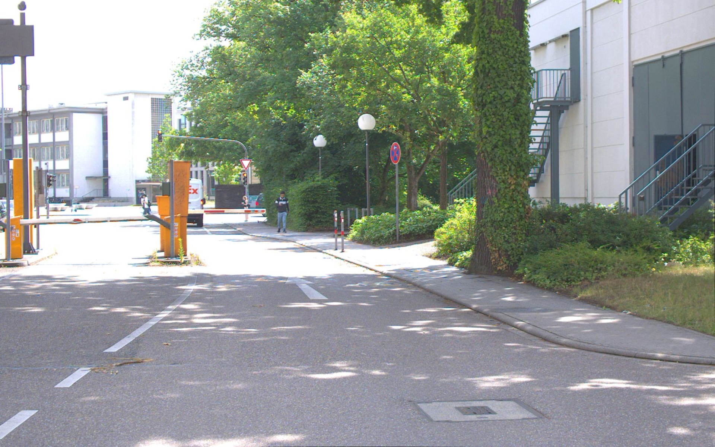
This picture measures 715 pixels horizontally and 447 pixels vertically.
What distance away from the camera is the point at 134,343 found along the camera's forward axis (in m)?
12.4

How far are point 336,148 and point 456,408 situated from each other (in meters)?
48.9

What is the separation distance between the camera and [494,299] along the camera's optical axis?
1697 centimetres

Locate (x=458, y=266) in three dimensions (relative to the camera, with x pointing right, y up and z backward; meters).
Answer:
(1.89, -0.86, -23.28)

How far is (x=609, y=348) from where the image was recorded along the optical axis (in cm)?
1210

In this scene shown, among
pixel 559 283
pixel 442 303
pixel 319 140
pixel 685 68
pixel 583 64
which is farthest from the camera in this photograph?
pixel 319 140

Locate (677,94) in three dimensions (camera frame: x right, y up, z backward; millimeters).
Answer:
(8393, 3225, -33158)

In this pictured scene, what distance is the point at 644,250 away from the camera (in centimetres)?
1938

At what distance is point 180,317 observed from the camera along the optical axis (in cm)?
1492

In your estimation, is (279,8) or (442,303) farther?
(279,8)

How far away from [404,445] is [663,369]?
3.93m

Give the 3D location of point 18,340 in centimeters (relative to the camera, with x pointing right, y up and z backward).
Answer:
(-333, -119, -1264)

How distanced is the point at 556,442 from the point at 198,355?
4.52 meters

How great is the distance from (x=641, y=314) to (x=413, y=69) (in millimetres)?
26650

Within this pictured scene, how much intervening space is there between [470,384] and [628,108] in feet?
92.9

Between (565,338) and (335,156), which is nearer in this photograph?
(565,338)

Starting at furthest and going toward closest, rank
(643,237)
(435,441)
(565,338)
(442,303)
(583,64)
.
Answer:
(583,64), (643,237), (442,303), (565,338), (435,441)

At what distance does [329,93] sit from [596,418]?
4532cm

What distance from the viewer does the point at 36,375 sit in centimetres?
1024

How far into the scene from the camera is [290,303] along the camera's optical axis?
16674mm

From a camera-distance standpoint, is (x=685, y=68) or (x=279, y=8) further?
(x=279, y=8)

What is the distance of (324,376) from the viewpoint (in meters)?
10.4

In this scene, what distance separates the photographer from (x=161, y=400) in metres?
9.10
